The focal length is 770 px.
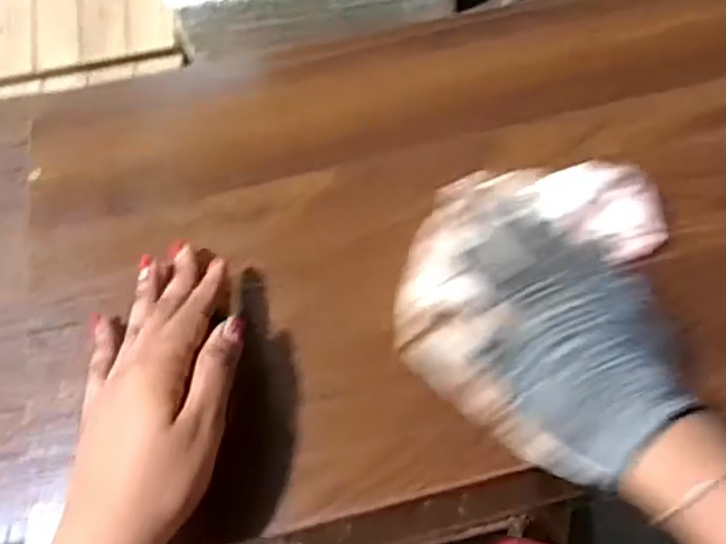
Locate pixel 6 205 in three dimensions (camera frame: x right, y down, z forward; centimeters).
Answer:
(-24.0, -4.6, 56.0)

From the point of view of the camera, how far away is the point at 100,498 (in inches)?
14.81

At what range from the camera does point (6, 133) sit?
578mm

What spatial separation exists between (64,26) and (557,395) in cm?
64.0

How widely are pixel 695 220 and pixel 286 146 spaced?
0.910 ft

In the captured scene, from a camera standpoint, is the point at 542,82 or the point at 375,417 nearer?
the point at 375,417

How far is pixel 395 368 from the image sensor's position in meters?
0.459

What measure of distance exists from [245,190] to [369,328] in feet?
0.453

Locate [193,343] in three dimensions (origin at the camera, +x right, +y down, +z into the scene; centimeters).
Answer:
(-8.7, 3.8, 42.0)

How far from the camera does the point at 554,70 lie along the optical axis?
53.5 cm

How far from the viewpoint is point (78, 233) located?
53.0 centimetres

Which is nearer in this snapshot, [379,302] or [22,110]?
[379,302]

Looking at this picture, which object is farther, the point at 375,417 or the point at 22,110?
the point at 22,110

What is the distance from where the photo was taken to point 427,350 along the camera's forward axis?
439 millimetres

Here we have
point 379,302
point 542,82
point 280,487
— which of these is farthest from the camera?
point 542,82

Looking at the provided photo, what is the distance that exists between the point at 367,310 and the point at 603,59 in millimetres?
249

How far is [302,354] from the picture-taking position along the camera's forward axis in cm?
45.8

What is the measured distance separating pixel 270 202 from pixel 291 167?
32 mm

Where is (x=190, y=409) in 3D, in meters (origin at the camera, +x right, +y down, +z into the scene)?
(-0.082, 0.067, 0.391)

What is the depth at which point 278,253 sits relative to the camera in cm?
49.5

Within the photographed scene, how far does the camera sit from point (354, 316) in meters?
0.468

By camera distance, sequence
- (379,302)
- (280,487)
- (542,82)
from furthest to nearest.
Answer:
(542,82) > (379,302) > (280,487)

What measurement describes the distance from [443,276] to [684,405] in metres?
0.151
